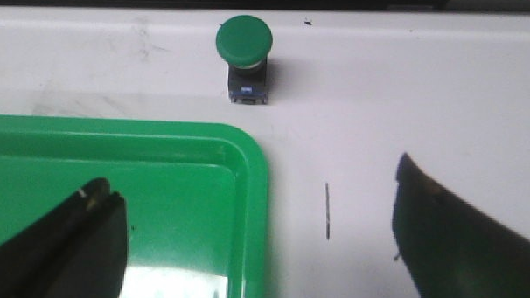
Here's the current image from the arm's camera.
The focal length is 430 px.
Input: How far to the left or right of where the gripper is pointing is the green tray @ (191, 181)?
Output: left 4.7 cm
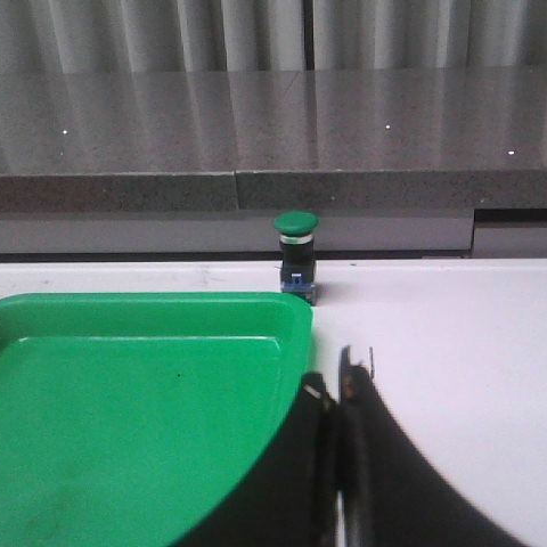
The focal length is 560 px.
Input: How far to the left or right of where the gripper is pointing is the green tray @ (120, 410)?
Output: left 14.0 cm
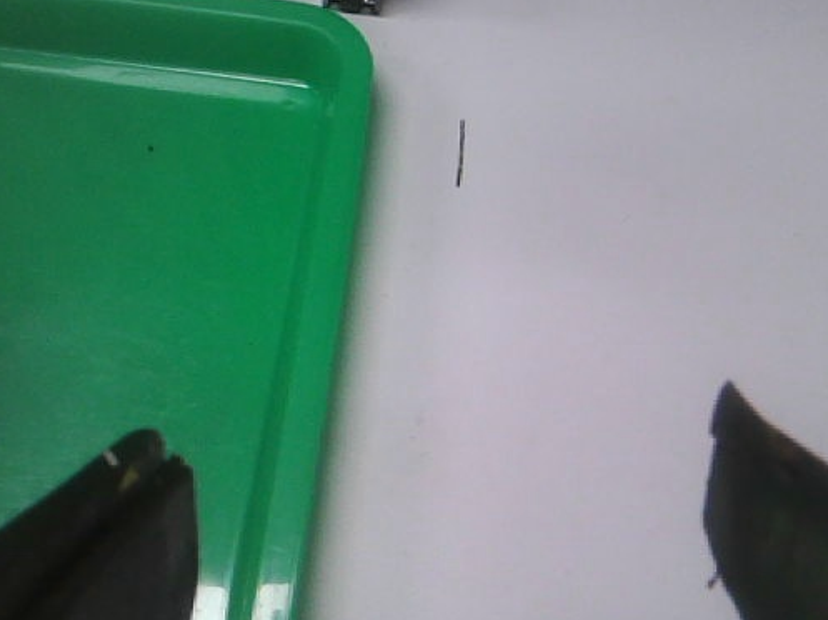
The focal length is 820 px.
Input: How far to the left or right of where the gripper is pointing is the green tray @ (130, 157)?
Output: left 13.5 cm
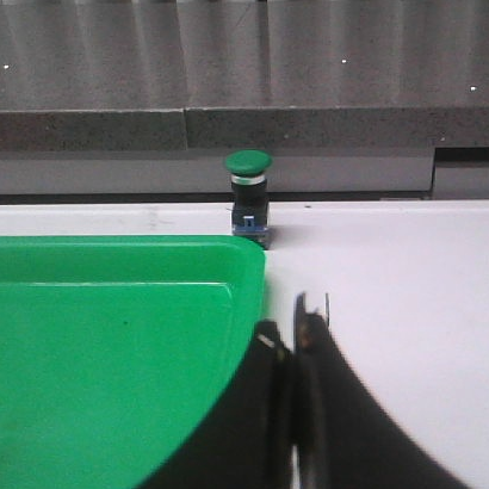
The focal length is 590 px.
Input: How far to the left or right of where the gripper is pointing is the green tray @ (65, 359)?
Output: left 14.0 cm
